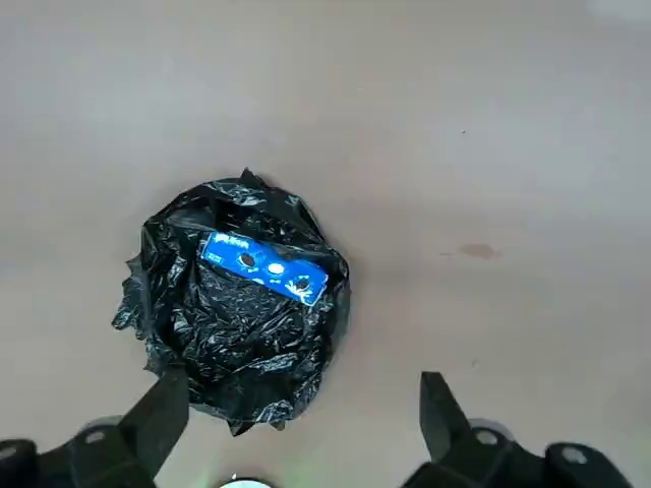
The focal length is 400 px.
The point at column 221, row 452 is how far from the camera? 69.2 centimetres
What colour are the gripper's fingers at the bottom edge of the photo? Black
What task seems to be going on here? Putting rubbish in a bin
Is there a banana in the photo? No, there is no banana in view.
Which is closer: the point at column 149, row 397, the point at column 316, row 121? the point at column 149, row 397
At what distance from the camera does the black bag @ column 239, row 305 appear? 62.6 centimetres
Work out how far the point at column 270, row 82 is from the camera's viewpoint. 56.0 centimetres
